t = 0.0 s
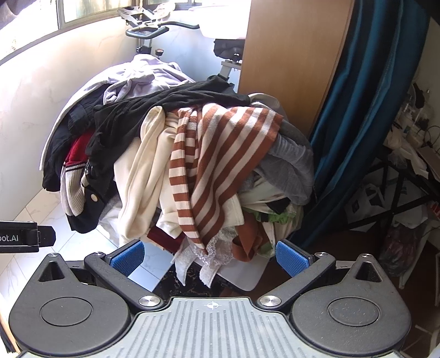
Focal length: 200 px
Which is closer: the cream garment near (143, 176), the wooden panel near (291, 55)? Should be the cream garment.
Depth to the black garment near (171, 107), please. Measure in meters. Roughly 0.412 metres.
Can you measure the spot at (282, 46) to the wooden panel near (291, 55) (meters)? My estimate is 0.042 metres.
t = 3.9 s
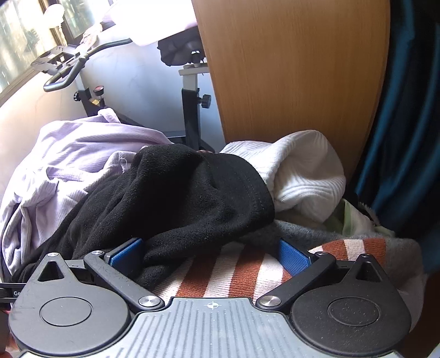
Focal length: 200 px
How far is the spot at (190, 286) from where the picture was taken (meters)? Approximately 0.118 metres.
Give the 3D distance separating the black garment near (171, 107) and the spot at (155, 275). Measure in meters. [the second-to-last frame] Approximately 0.818 metres.
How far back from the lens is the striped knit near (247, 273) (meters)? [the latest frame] 0.124 metres or so.
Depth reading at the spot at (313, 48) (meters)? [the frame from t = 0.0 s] Roughly 0.460 metres.
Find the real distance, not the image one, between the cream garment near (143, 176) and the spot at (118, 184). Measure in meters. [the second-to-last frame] 0.095 metres
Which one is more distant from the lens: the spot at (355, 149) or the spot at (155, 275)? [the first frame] That's the spot at (155, 275).
